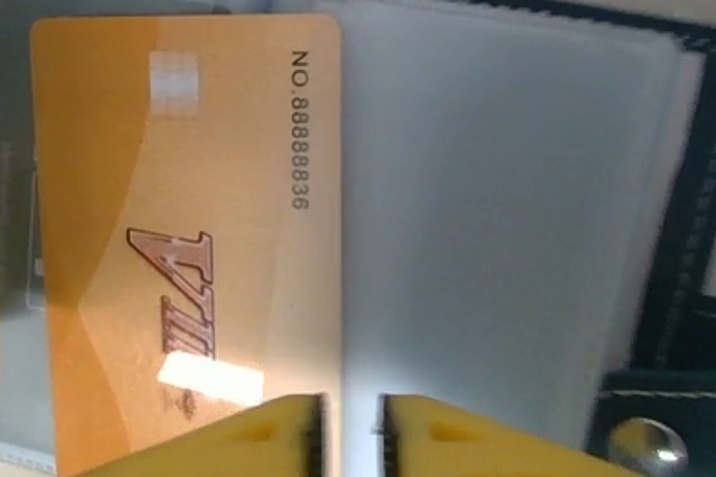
Question: Would panning the wrist camera slightly right bring the orange-gold credit card at pixel (x=190, y=129) nearer the image centre?
Answer: no

Question: Is the horizontal gap from the orange-gold credit card at pixel (x=190, y=129) to the left edge bigger than half the image width?
Answer: no

